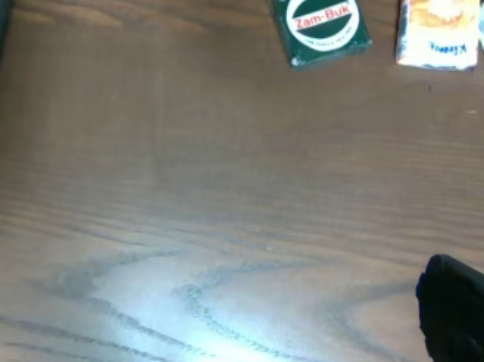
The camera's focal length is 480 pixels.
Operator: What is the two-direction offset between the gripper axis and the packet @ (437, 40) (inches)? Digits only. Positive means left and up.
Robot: -7.6, -1.4
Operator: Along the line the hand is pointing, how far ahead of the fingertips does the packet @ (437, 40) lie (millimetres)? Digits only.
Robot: 279
